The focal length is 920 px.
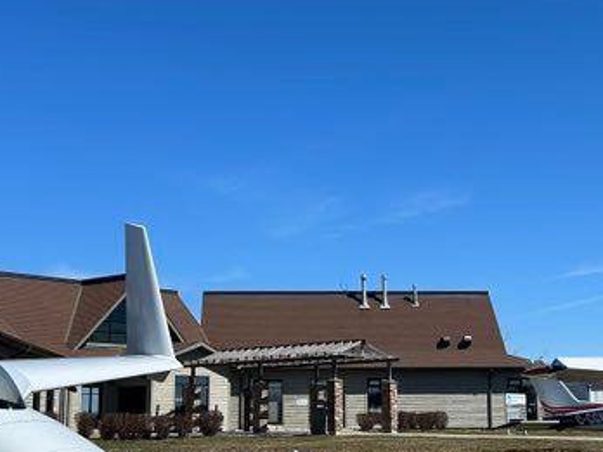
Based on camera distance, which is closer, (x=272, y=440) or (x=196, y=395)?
(x=272, y=440)

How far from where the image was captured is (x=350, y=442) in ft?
101

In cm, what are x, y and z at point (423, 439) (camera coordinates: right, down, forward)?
(456, 795, 3398)

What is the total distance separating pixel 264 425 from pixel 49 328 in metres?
9.44

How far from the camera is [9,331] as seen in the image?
32.0 m

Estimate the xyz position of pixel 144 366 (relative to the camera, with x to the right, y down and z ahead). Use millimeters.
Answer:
(-1778, 1616, 10664)

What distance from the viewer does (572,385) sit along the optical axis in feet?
252

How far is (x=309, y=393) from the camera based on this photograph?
42.4 metres

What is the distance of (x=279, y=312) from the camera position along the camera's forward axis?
175 feet

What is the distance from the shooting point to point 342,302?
55357 mm

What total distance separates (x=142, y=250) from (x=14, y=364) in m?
2.12

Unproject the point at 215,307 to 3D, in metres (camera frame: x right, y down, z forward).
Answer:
(-4.86, 4.73, 53.31)

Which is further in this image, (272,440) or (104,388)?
(104,388)

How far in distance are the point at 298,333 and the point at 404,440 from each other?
20650 mm

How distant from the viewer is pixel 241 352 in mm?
37179

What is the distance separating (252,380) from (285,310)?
40.7ft

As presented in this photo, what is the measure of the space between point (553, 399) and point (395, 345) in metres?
18.7

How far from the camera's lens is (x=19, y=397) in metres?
6.86

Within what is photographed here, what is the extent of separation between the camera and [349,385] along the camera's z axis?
4872 cm

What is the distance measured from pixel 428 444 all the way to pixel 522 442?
16.4ft
